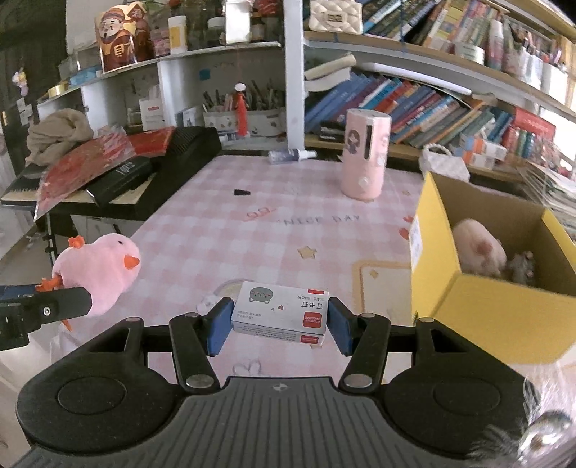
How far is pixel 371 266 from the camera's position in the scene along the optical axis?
350 mm

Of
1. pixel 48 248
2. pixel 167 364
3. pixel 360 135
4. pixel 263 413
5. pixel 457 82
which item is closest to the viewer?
pixel 263 413

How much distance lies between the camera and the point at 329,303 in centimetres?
13.1

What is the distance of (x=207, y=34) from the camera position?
0.607 meters

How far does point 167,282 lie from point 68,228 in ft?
5.937

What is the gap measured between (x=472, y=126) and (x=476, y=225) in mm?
497

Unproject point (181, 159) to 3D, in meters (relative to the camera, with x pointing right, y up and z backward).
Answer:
(-0.224, 0.185, -0.576)

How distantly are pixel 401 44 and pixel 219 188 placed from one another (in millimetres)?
542

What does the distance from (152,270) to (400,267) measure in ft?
1.138

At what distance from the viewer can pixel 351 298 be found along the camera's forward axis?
1.009 ft

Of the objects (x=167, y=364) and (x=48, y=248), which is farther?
(x=48, y=248)

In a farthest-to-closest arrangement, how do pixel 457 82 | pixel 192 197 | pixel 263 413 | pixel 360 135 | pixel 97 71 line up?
pixel 97 71 → pixel 457 82 → pixel 192 197 → pixel 360 135 → pixel 263 413

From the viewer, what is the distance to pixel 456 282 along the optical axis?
0.583 feet

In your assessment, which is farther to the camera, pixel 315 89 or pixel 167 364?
pixel 315 89

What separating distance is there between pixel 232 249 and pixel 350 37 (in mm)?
539

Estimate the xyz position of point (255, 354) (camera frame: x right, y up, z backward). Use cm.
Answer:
(-2.4, -11.5, -25.3)

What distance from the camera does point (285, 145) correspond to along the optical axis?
0.765 m

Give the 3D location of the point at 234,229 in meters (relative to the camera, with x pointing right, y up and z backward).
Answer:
(-0.070, 0.016, -0.422)

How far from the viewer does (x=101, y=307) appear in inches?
5.84

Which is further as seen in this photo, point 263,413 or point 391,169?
point 391,169

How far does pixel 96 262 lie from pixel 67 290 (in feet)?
0.097

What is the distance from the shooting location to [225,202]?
49.4cm

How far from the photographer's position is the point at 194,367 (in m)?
0.064
